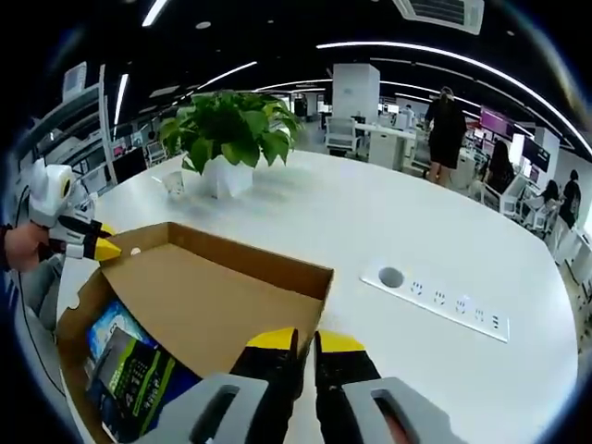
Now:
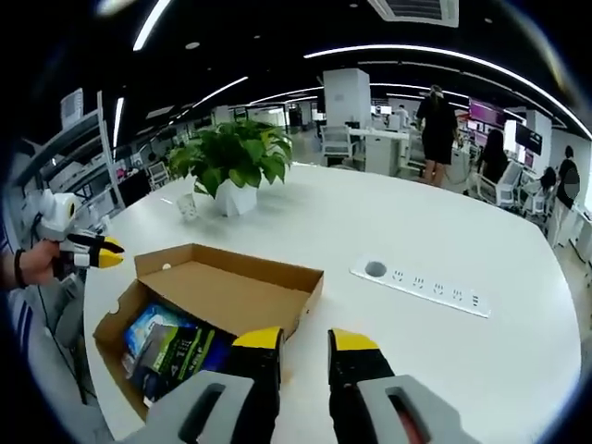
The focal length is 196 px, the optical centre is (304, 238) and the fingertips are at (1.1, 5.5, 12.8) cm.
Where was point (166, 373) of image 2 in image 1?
[121, 400]
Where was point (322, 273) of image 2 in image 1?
[331, 273]
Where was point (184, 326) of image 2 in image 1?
[142, 340]
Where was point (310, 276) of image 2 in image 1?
[316, 275]
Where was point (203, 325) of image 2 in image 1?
[161, 348]
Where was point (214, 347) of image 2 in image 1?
[174, 382]
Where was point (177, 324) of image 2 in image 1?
[136, 335]
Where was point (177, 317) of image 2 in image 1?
[136, 326]
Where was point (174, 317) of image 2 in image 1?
[134, 325]
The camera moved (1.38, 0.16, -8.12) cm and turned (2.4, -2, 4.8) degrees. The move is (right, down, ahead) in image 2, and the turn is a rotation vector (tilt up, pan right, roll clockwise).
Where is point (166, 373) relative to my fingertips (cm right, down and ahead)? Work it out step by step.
Same point in image 1: (121, 400)
Lens distortion: too large to triangulate
Estimated depth ≈ 14.2 cm
Right of the camera ≈ -15.9 cm
Down from the camera ≈ 15.6 cm
Offset = (right, down, depth) − fingertips = (-15.9, 15.6, 14.2) − (1.1, 5.5, 12.8) = (-17.0, 10.1, 1.4) cm
Between the fingers? no
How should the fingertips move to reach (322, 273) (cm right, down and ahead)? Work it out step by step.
Same point in image 1: (331, 273)
Lens distortion: small
Corrected for the turn = (331, 273) rotated by (-2.4, 2, -4.8) degrees = (341, 279)
Parallax in x = 341 − 322 = 19 px
Pixels from centre = 341 − 304 = 37 px
Depth = (focal length × move right − pixels from centre × move ahead) ÷ parallax = (196 × 1.38 − 37 × (-8.12)) ÷ 19 = (270.48 − (-300.44)) ÷ 19 = 570.92 ÷ 19 = 30.0 cm
Right of the camera ≈ 2.7 cm
Down from the camera ≈ 5.5 cm
Offset = (right, down, depth) − fingertips = (2.7, 5.5, 30.0) − (1.1, 5.5, 12.8) = (1.6, 0.0, 17.2) cm
Between the fingers? no
